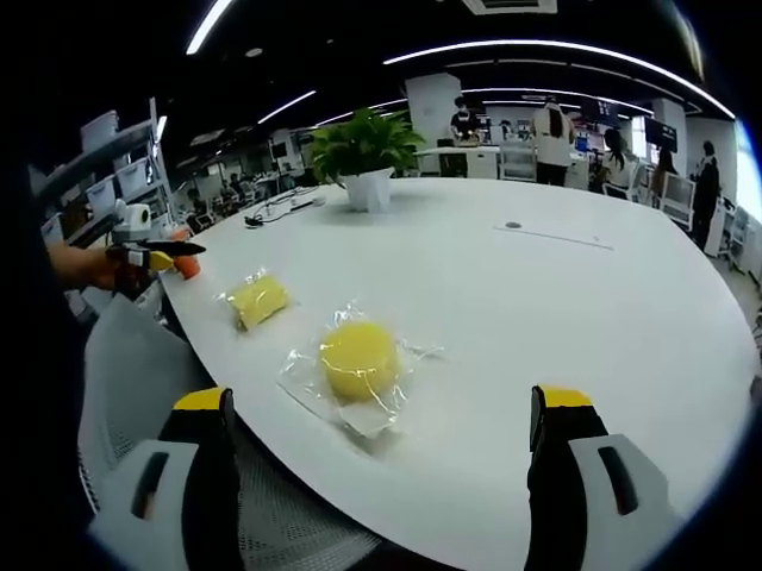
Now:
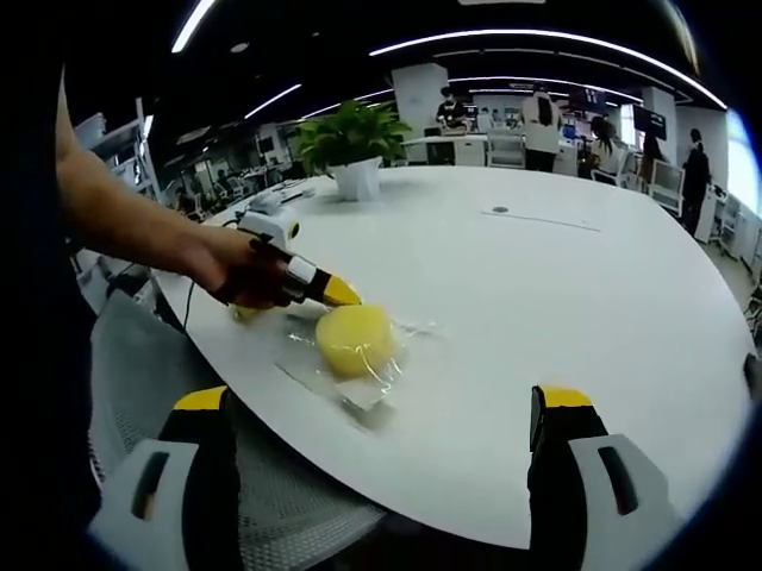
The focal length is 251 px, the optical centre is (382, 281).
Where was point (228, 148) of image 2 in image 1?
[241, 152]
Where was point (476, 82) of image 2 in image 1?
[489, 93]
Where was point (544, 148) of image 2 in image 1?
[556, 161]
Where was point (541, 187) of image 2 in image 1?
[553, 201]
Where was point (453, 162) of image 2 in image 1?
[465, 174]
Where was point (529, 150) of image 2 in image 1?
[540, 163]
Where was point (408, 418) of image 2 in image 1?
[411, 446]
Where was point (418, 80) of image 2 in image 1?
[432, 90]
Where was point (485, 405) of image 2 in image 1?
[491, 435]
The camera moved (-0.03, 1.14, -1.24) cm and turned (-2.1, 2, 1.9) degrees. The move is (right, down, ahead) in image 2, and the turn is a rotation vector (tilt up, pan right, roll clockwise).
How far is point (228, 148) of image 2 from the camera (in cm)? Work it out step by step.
In image 1: (241, 152)
Lens distortion: too large to triangulate
Depth ≈ 449.4 cm
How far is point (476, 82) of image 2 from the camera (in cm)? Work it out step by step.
In image 1: (489, 93)
Lens distortion: too large to triangulate
Depth ≈ 409.9 cm
